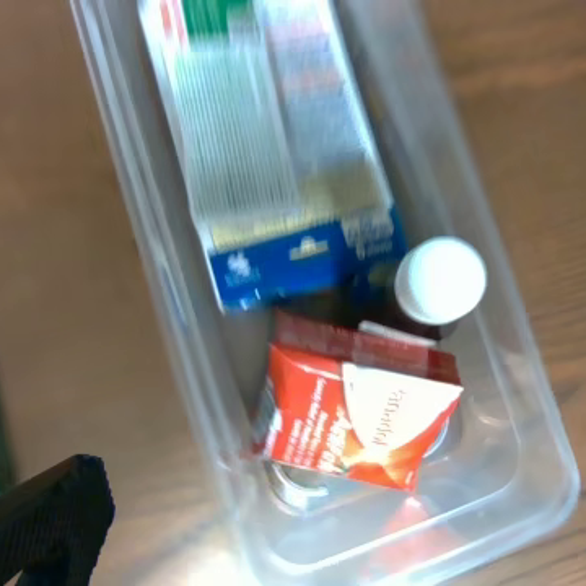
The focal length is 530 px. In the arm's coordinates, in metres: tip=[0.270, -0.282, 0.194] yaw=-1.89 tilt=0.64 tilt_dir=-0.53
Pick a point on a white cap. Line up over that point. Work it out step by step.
White cap: pixel (443, 274)
Spot straight below the gripper: (296, 421)
Error right in the picture ≈ 0.049 m
Error up in the picture ≈ 0.056 m
Picture right, in the arm's axes = (cos(yaw), sin(yaw)) = (cos(-1.89), sin(-1.89)) = (-0.314, -0.949)
Picture up, in the arm's axes = (-sin(yaw), cos(yaw)) = (0.949, -0.314)
Move = error right × picture right + error up × picture up = 0.049 × (-0.314, -0.949) + 0.056 × (0.949, -0.314) = (0.038, -0.064) m
New position = tip + move = (0.270, -0.282) + (0.038, -0.064) = (0.308, -0.346) m
Length of the move = √(0.038² + (-0.064)²) = 0.074 m
Lined up before the move (within 0.02 m)? 0.074 ≥ 0.02, so no
